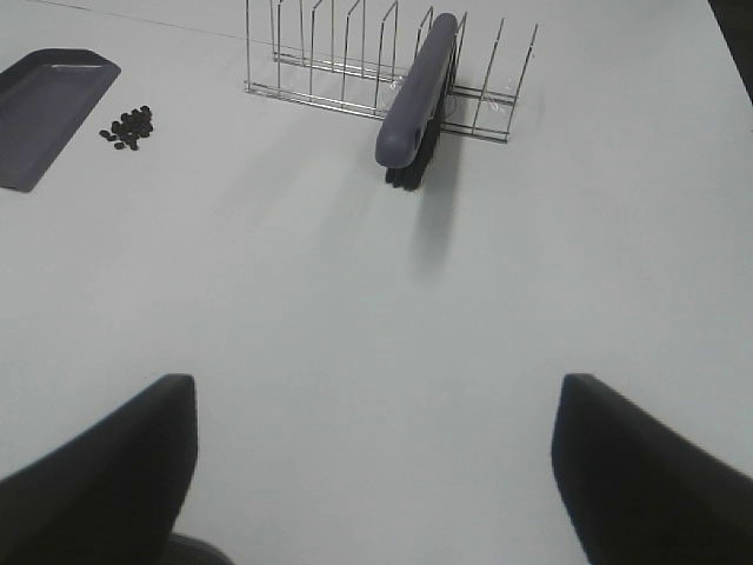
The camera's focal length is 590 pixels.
| the brush handle located at 401,134 offset from gripper (L/R) | right 2cm |
